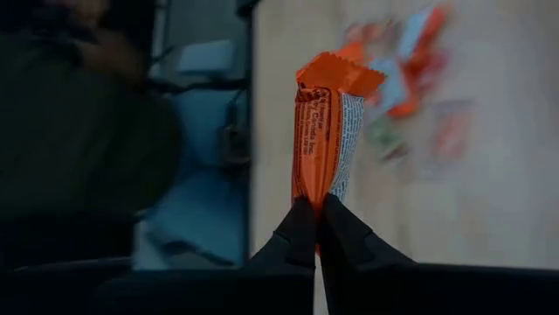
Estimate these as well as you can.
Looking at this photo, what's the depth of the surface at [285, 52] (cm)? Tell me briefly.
That's 40.4 cm.
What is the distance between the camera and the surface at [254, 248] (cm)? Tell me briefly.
37.8 cm, roughly.
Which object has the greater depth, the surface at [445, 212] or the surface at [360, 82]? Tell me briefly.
That would be the surface at [445, 212].
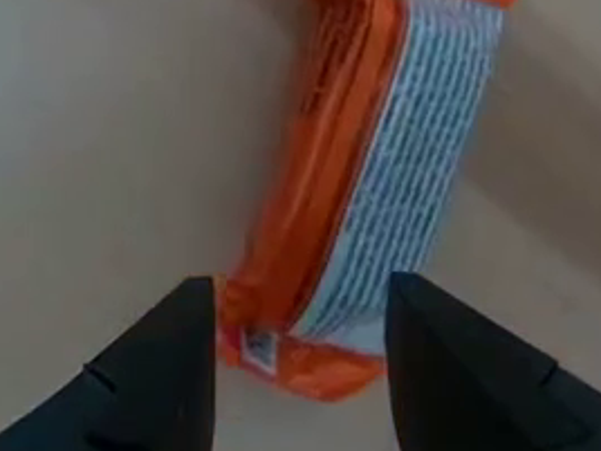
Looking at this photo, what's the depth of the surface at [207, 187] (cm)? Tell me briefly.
That's 13.0 cm.
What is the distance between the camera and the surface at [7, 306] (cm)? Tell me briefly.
12.7 cm, roughly.
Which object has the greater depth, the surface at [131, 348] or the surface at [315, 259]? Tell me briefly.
That would be the surface at [315, 259].
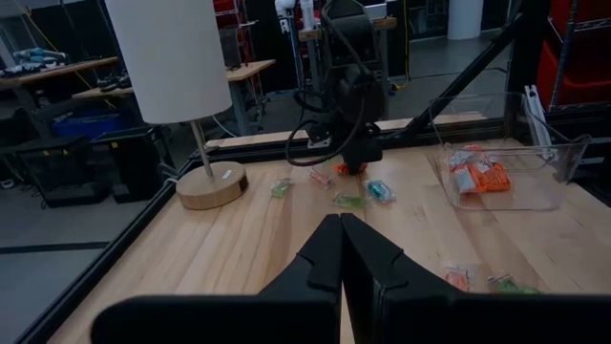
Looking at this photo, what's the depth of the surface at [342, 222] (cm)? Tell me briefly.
That's 9.7 cm.
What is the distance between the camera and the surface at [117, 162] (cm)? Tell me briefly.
228.4 cm, roughly.
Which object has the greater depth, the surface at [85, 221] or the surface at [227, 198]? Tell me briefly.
That would be the surface at [85, 221].
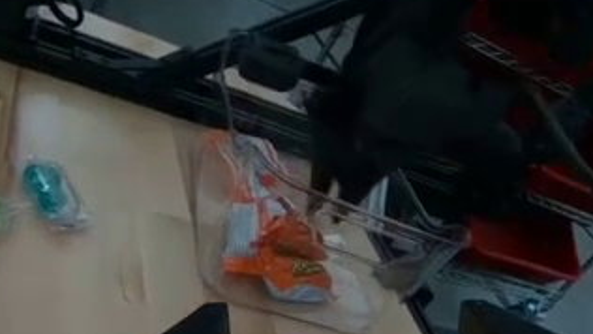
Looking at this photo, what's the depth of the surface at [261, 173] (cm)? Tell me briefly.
That's 52.5 cm.
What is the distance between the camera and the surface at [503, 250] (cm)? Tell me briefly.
208.6 cm, roughly.
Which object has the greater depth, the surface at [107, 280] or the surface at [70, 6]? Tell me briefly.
That would be the surface at [70, 6].
